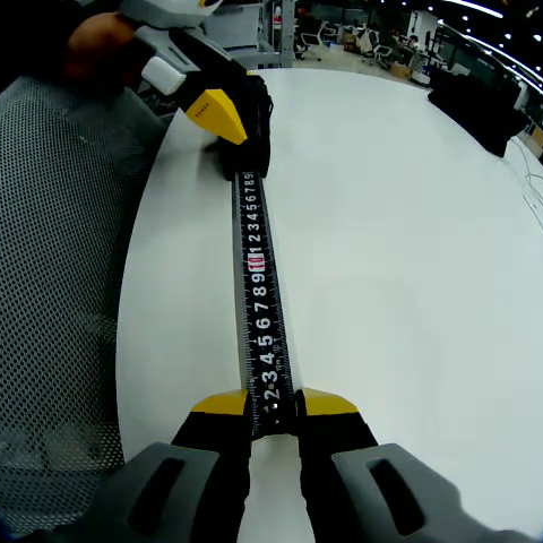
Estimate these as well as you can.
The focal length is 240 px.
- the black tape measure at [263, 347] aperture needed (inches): 1.0
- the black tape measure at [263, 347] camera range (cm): 12.9
